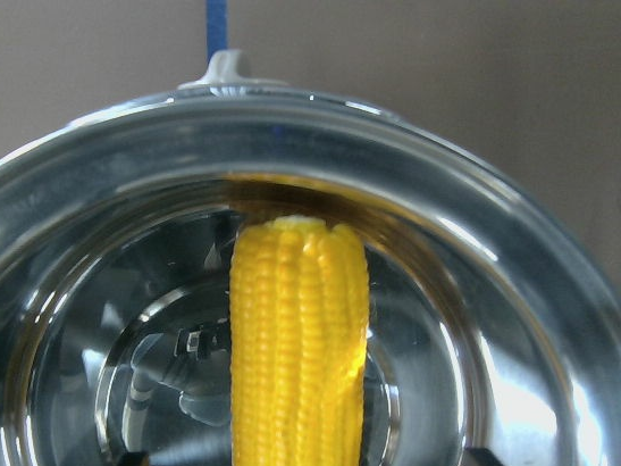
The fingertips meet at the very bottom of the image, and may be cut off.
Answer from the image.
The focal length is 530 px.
fingertips → the corn located at column 299, row 279: 0.06 metres
